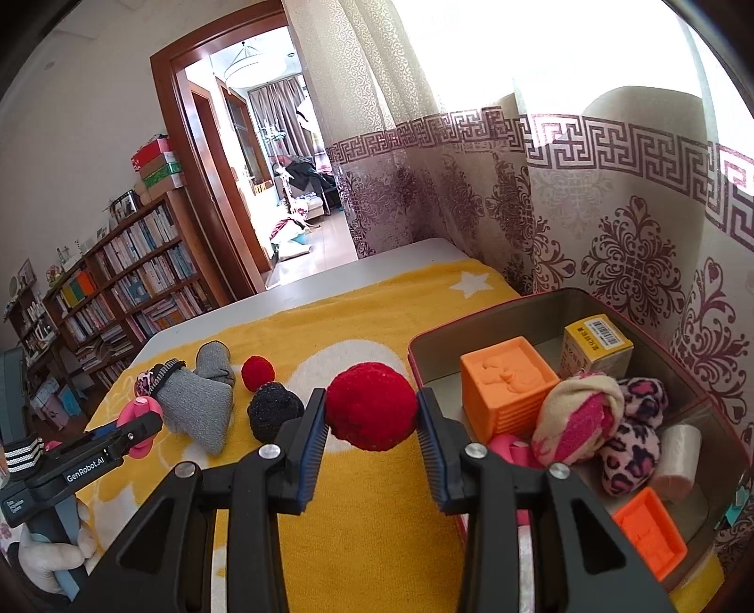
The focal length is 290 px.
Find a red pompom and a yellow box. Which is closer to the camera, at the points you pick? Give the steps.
Red pompom: at (370, 403), depth ≈ 10.4 cm
Yellow box: at (593, 343), depth ≈ 16.4 cm
Compare the depths: 10.4 < 16.4
Closer: red pompom
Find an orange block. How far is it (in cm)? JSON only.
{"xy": [506, 379], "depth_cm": 16.9}
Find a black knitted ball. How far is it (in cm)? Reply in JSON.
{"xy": [273, 405], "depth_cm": 23.2}
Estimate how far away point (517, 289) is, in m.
0.43
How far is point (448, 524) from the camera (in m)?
0.15
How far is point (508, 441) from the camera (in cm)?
15.7
